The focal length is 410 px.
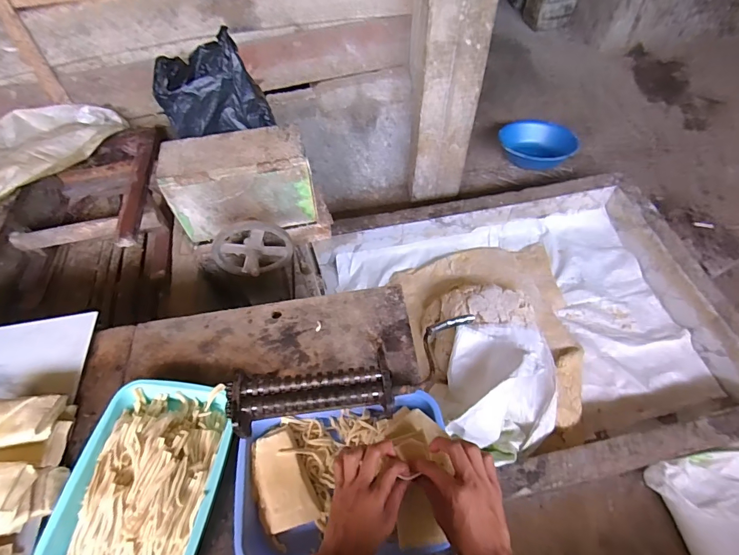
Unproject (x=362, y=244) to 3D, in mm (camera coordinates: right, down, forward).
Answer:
(-30, -145, 1792)

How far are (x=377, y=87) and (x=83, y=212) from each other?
4.092 feet

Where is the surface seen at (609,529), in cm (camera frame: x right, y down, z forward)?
(76.7, 80.4, 130.2)

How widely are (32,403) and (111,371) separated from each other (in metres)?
0.127

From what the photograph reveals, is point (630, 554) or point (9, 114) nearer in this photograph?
point (630, 554)

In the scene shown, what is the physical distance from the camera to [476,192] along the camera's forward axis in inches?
81.46

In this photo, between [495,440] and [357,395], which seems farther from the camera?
[495,440]

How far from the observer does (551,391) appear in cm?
137.4

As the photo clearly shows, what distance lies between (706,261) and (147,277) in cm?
215.4

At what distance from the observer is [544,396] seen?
1366mm

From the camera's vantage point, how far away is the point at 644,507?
1319mm

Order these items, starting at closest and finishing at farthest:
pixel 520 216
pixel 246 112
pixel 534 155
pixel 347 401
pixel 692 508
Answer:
pixel 347 401
pixel 246 112
pixel 692 508
pixel 520 216
pixel 534 155

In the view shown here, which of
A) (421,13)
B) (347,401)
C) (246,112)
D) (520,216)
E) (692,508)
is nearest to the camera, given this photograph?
(347,401)

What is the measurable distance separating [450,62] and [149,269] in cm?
129.0

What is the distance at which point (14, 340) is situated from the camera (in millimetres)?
799

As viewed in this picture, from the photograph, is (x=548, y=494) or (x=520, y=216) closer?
(x=548, y=494)

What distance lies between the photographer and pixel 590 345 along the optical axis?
161.0cm

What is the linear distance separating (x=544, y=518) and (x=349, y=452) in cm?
118.2

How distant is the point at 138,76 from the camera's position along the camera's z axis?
58.02 inches

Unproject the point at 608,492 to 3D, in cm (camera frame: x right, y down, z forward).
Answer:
(79.0, 71.2, 134.9)

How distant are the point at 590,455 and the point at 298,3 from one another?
1781mm

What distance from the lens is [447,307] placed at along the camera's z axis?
61.04 inches

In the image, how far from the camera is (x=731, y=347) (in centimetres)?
144.3
